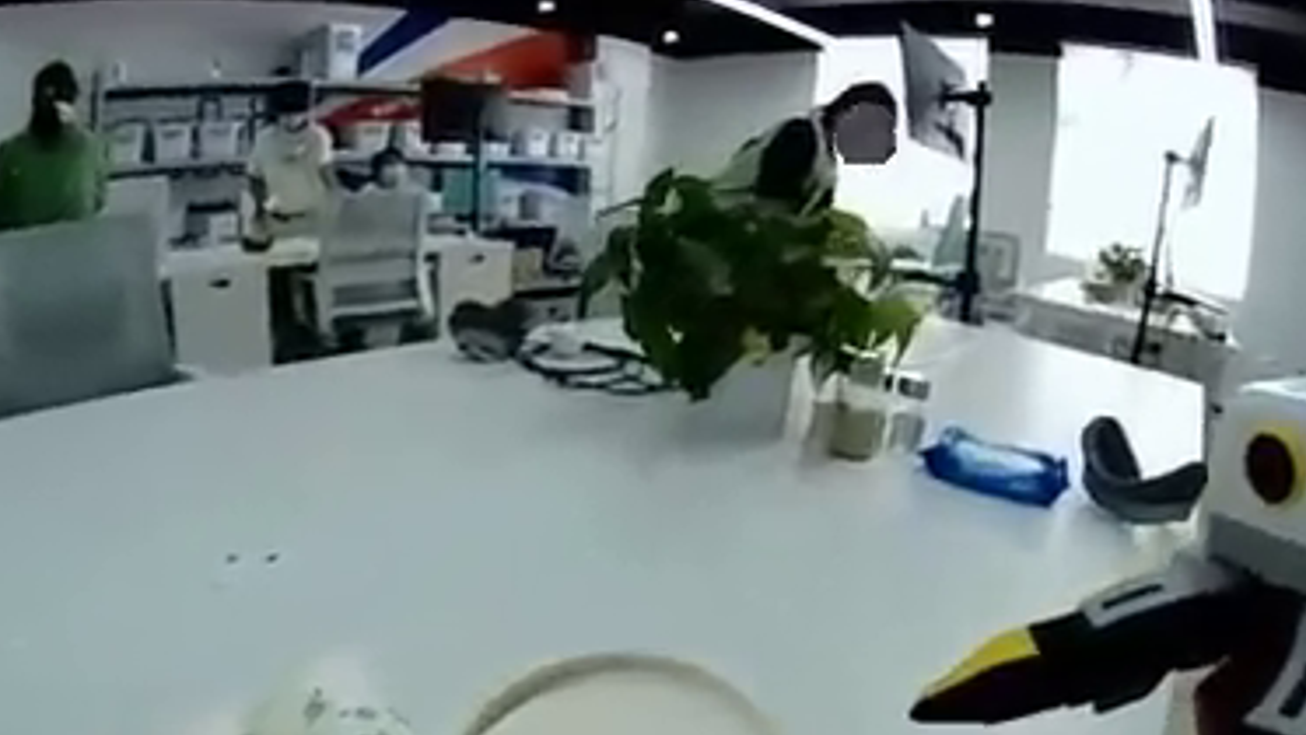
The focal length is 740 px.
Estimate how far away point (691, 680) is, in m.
0.111
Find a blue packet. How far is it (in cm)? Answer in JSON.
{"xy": [999, 470], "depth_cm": 73.7}
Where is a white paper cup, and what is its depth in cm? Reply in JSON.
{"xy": [330, 726], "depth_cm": 29.5}
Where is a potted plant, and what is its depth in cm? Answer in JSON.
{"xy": [737, 285], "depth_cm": 76.6}
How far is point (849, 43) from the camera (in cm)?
544.5
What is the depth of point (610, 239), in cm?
87.9
